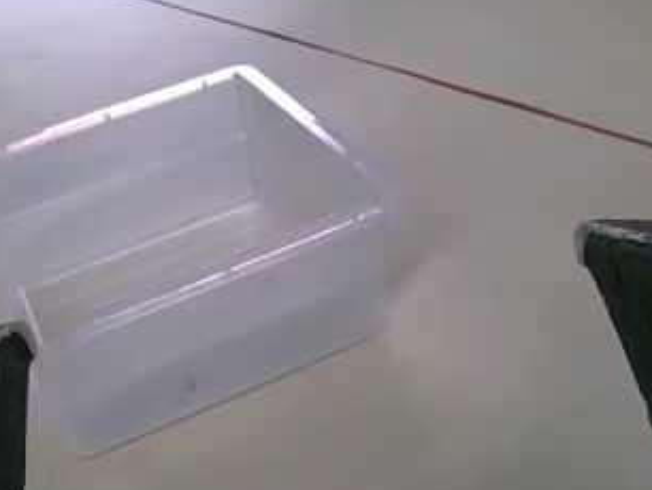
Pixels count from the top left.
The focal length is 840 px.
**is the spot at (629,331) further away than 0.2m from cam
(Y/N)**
N.

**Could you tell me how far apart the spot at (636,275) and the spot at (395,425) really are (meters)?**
0.106

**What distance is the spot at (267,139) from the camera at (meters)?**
0.257

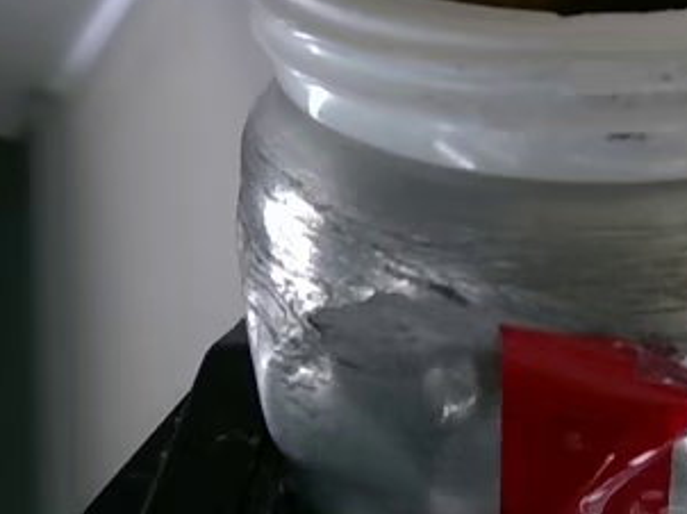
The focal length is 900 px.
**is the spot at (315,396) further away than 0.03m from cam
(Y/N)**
Y.

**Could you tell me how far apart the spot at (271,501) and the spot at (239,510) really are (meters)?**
0.004

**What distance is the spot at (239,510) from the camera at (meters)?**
0.063

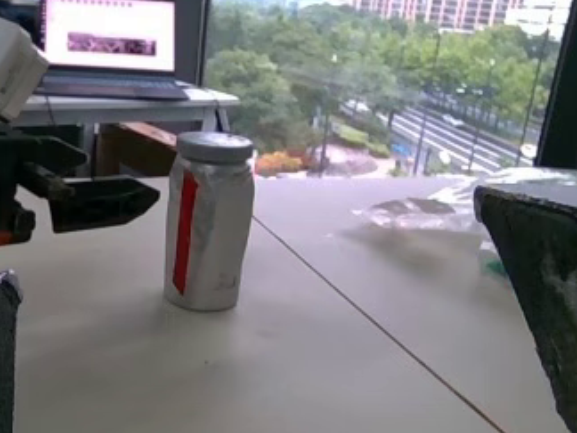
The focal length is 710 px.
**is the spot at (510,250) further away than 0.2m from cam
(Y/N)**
N.

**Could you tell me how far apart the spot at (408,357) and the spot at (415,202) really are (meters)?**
0.307

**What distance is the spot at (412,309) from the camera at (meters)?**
0.532

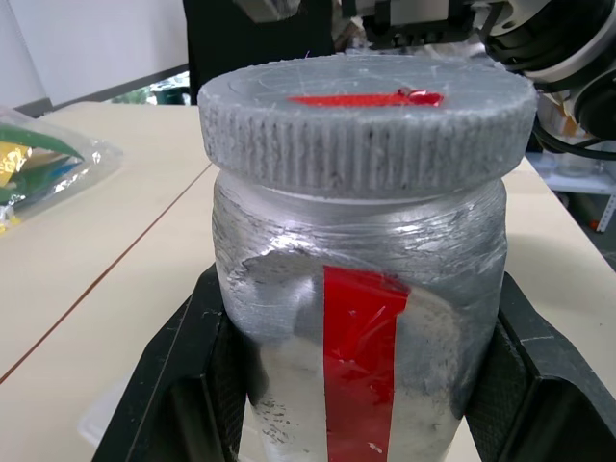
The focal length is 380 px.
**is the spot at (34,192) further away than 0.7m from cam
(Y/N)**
N.

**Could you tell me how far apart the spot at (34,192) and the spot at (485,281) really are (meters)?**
0.356

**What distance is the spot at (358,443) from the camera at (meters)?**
0.069

